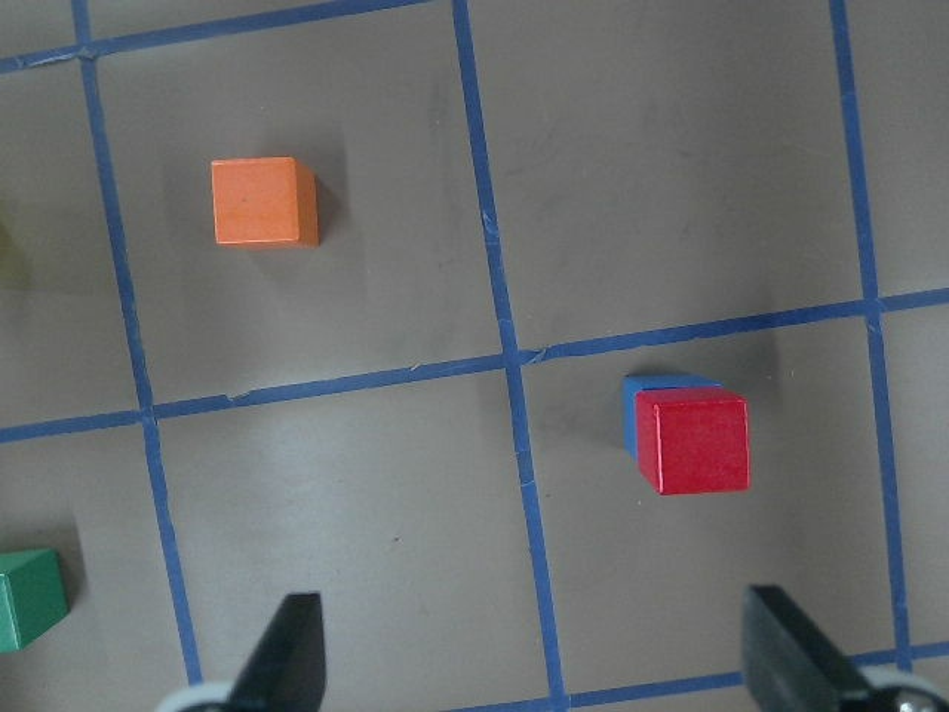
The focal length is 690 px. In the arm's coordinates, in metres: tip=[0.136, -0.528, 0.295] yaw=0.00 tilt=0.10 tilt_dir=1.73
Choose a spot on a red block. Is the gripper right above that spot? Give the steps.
Red block: at (690, 429)
Going straight down, the gripper lands at: (505, 436)
Offset right in the picture ≈ 0.093 m
Offset up in the picture ≈ 0.015 m
Picture right, in the arm's axes = (cos(yaw), sin(yaw)) = (cos(0.00), sin(0.00)) = (1.000, 0.000)
Picture up, in the arm's axes = (-sin(yaw), cos(yaw)) = (0.000, 1.000)
Move = offset right · picture right + offset up · picture up = 0.093 · (1.000, 0.000) + 0.015 · (0.000, 1.000) = (0.093, 0.015) m
New position = tip + move = (0.136, -0.528) + (0.093, 0.015) = (0.229, -0.513) m
Length of the move = √(0.093² + 0.015²) = 0.094 m
Lined up (within 0.02 m)? 0.094 ≥ 0.02, so no
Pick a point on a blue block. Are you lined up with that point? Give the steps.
Blue block: at (633, 384)
Going straight down, the gripper lands at: (505, 436)
Offset right in the picture ≈ 0.080 m
Offset up in the picture ≈ 0.034 m
Picture right, in the arm's axes = (cos(yaw), sin(yaw)) = (cos(0.00), sin(0.00)) = (1.000, 0.000)
Picture up, in the arm's axes = (-sin(yaw), cos(yaw)) = (0.000, 1.000)
Move = offset right · picture right + offset up · picture up = 0.080 · (1.000, 0.000) + 0.034 · (0.000, 1.000) = (0.080, 0.034) m
New position = tip + move = (0.136, -0.528) + (0.080, 0.034) = (0.216, -0.494) m
Length of the move = √(0.080² + 0.034²) = 0.087 m
Lined up (within 0.02 m)? 0.087 ≥ 0.02, so no
